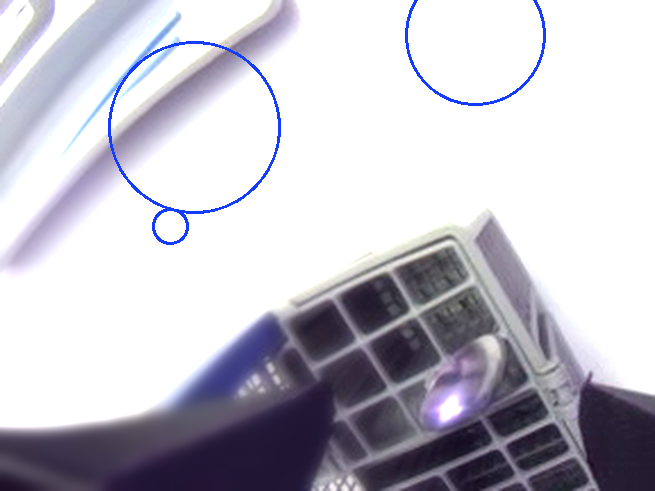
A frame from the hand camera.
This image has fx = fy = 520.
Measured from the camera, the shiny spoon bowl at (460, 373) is 12.9 cm away.
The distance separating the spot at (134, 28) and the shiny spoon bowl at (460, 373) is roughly 29.8 cm.
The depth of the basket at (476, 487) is 15.1 cm.
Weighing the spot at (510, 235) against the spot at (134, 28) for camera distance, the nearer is the spot at (510, 235).
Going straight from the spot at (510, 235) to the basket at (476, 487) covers 13.4 cm.
